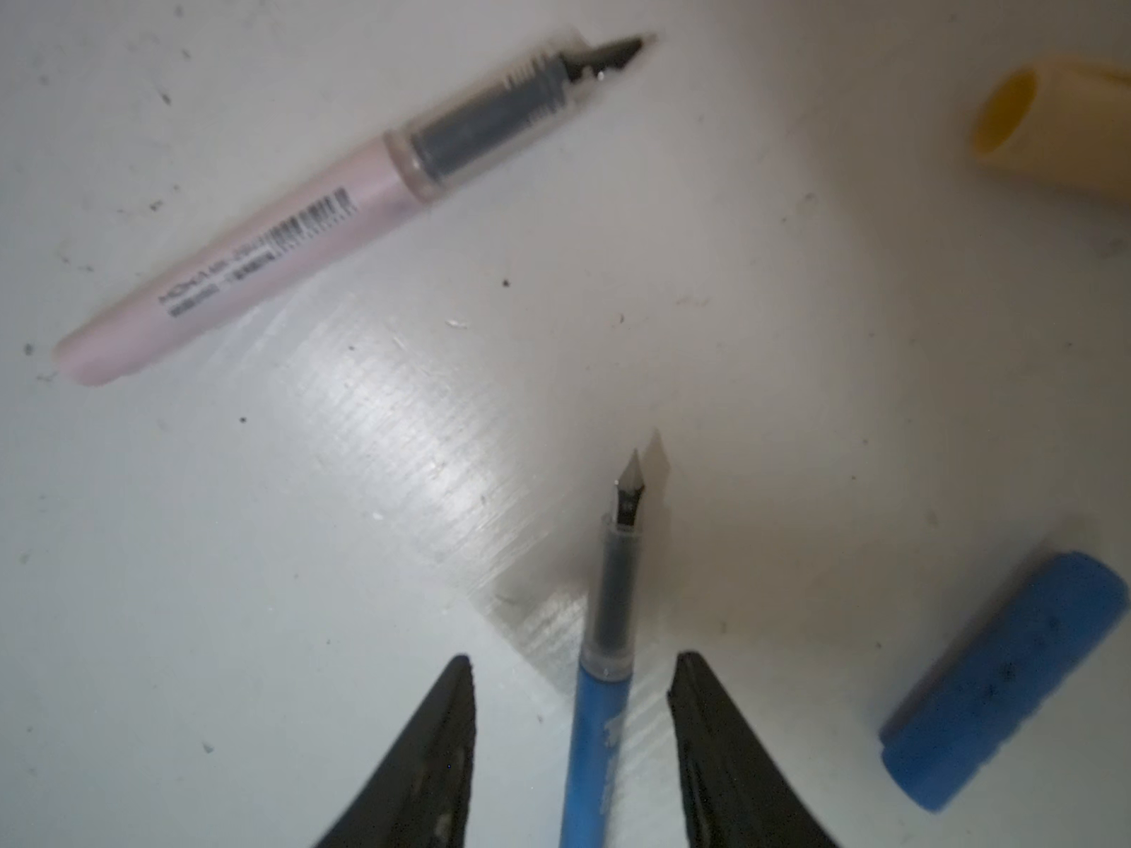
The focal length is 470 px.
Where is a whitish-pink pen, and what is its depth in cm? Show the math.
Position in the image: (442, 148)
Endpoints: (73, 379), (602, 45)
Size in the image = √((602 − 73)² + (379 − 45)²) = 626 px
Actual size ≈ 11.5 cm
Depth = focal length × actual size ÷ size in the image = 470 × 11.5 ÷ 626 = 8.6 cm
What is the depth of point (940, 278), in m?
0.086
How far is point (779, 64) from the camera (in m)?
0.079
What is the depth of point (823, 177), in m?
0.083
